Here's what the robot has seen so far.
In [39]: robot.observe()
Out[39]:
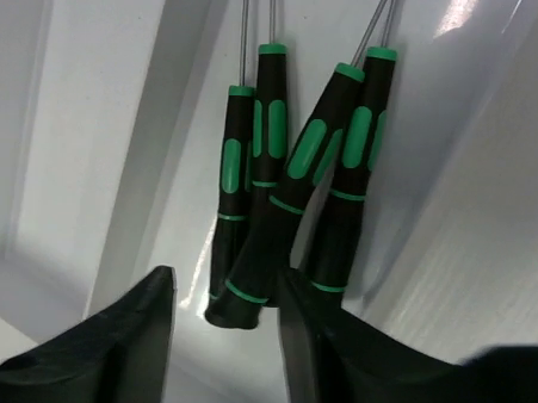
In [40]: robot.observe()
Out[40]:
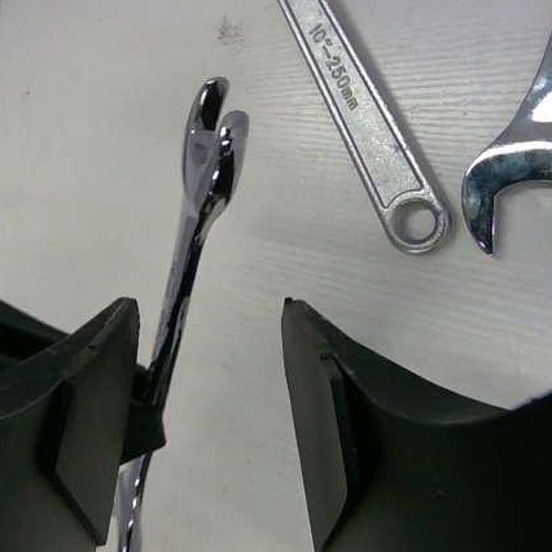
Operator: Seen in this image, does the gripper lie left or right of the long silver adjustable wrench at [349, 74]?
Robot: left
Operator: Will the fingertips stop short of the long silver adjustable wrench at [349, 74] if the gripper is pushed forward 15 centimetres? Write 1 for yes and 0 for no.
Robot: 0
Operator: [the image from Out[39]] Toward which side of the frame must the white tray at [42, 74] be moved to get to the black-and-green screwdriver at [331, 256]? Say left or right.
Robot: right
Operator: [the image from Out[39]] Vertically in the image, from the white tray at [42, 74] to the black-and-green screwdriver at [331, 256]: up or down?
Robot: down
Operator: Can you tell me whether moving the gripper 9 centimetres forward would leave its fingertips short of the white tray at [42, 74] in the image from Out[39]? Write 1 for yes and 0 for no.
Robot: 1
